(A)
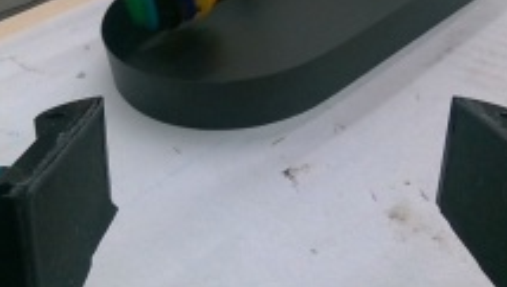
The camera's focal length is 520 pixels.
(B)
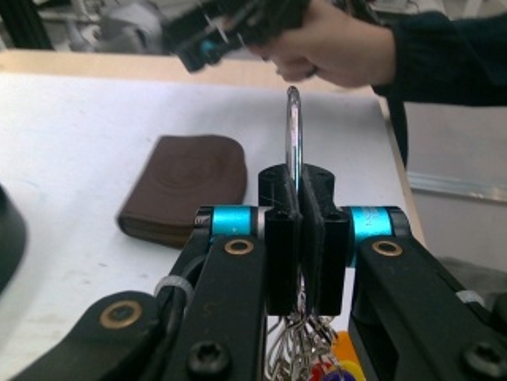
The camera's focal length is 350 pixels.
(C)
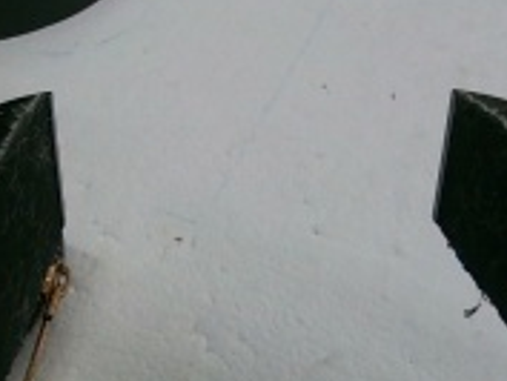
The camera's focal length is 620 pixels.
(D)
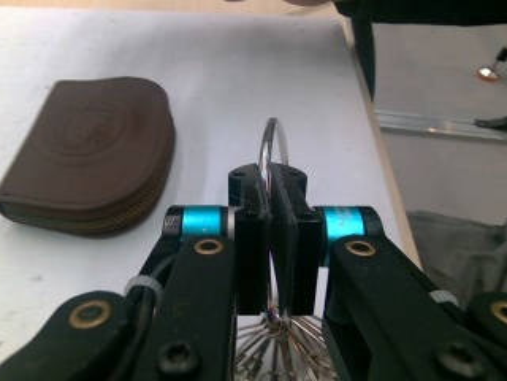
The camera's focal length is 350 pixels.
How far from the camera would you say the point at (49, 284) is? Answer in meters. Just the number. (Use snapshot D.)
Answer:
0.167
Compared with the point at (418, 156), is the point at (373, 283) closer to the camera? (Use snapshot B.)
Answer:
Yes
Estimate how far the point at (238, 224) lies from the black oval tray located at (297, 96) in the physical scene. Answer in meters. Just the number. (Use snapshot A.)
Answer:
0.077
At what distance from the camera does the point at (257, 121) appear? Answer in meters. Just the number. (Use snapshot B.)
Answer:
0.374
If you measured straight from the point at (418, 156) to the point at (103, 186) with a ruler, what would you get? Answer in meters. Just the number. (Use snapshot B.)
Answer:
1.284
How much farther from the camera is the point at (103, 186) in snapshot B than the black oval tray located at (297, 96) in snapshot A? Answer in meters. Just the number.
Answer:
0.042
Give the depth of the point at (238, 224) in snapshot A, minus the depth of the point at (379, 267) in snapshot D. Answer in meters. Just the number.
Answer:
0.150
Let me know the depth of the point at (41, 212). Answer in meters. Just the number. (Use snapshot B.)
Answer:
0.283
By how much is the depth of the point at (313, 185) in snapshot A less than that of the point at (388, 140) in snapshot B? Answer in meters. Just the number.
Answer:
0.117
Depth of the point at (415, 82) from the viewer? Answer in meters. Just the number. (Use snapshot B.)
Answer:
0.303
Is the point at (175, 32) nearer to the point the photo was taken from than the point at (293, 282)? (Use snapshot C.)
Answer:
No
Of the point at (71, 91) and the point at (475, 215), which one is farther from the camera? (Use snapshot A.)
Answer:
point at (71, 91)
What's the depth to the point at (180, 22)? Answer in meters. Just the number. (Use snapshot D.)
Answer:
0.319
